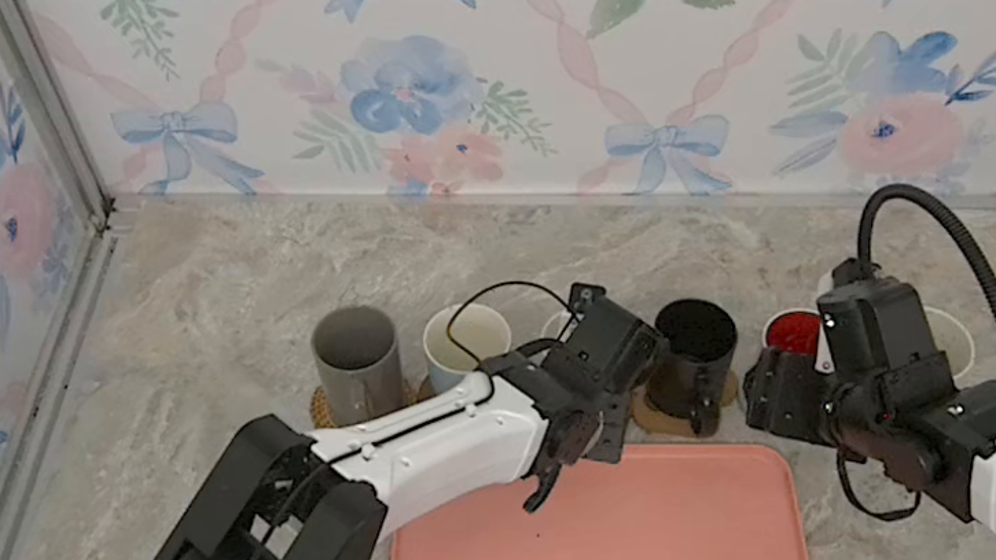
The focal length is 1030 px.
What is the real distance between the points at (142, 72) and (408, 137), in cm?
29.9
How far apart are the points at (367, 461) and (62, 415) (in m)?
0.646
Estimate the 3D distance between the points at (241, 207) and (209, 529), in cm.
75.4
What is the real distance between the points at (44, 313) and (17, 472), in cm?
20.9
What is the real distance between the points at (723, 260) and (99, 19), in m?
0.723
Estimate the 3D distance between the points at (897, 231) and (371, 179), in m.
0.628
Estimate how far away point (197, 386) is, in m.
1.064
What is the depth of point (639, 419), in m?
1.035
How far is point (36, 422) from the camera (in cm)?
108.6
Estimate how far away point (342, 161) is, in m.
1.226
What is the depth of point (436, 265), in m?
1.175
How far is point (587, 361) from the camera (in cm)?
75.4
